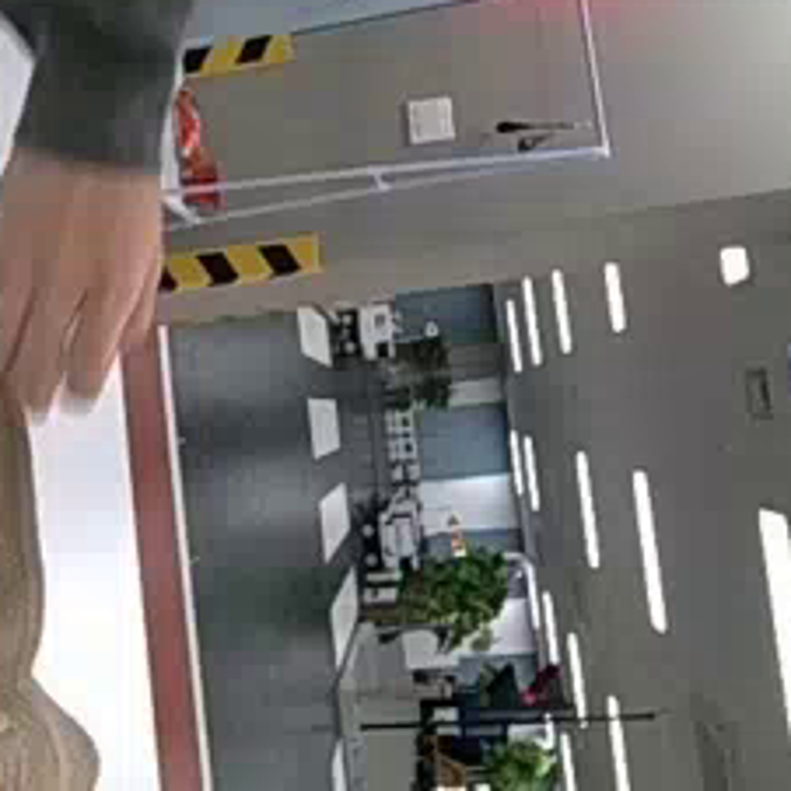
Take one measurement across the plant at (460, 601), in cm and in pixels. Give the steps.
Actual span ≈ 121.2 cm
Edges: (404, 607), (505, 597)
Apparent span = √((505 - 404)² + (607 - 597)²) = 101 px
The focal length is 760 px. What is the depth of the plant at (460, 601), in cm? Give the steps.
Distance from the camera = focal length × actual span / apparent span = 760 × 121.2 / 101 = 912.0 cm
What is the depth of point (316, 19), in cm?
226.6
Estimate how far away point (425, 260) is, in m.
2.349
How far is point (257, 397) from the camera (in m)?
4.937
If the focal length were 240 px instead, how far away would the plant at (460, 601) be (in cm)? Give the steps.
Distance from the camera = focal length × actual span / apparent span = 240 × 121.2 / 101 = 288.0 cm
